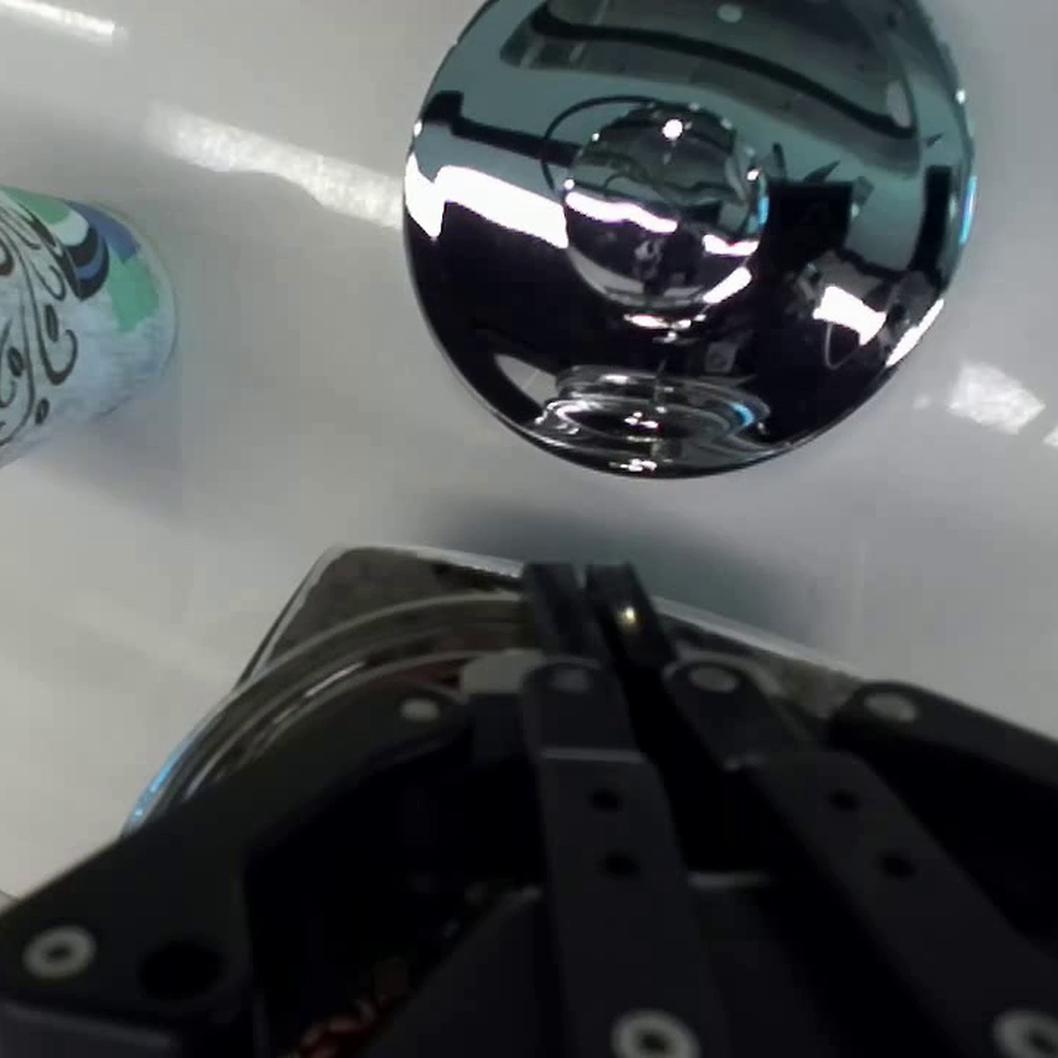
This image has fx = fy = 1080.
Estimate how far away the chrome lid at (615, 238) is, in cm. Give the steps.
Real span ~ 12.9 cm
Edges: (407, 238), (966, 238)
Span in the image = 966 - 407 = 559 px
Distance from the camera = focal length * real span / span in the image = 1080 * 12.9 / 559 = 24.9 cm
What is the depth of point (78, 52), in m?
0.310
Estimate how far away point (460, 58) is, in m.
0.263
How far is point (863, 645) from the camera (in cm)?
28.1
